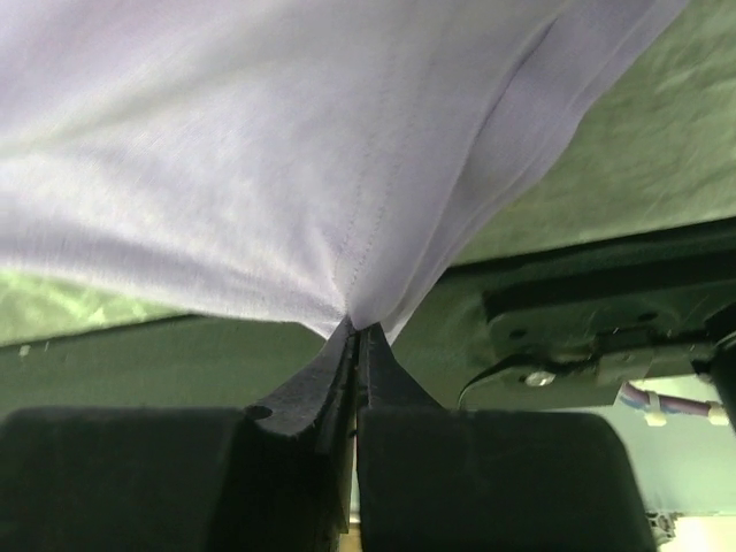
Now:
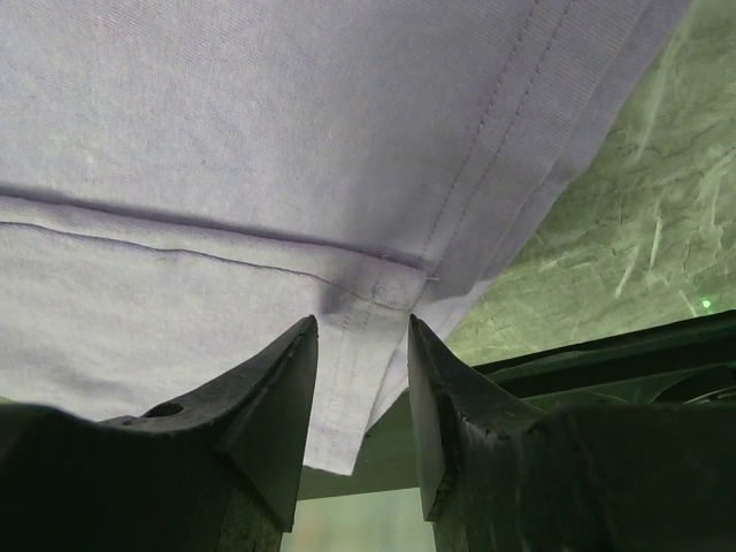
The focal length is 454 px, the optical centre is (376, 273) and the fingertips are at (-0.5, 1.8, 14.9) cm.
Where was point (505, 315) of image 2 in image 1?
[568, 173]
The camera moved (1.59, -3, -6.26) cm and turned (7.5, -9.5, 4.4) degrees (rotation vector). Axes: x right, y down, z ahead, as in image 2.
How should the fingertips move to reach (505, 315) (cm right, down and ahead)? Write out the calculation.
Same point in image 1: (568, 173)
Lens distortion: small
With the camera's turn undone = (568, 173) rotated by (-7.5, 9.5, -4.4) degrees = (652, 210)
Disparity in x = 652 - 505 = 147 px
Pixels from centre = 652 - 376 = 276 px
Depth = (focal length * move right - pixels from centre * move ahead) / disparity = (454 * 1.59 - 276 * (-6.26)) / 147 = (721.86 - (-1727.76)) / 147 = 2449.62 / 147 = 16.7 cm
Right of the camera = (x - centre x) * depth / focal length = (505 - 376) * 16.7 / 454 = 4.7 cm
Down from the camera = (y - centre y) * depth / focal length = (315 - 273) * 16.7 / 454 = 1.5 cm
Offset = (right, down, depth) - fingertips = (4.7, 1.5, 16.7) - (-0.5, 1.8, 14.9) = (5.2, -0.3, 1.8) cm
Between the fingers? no
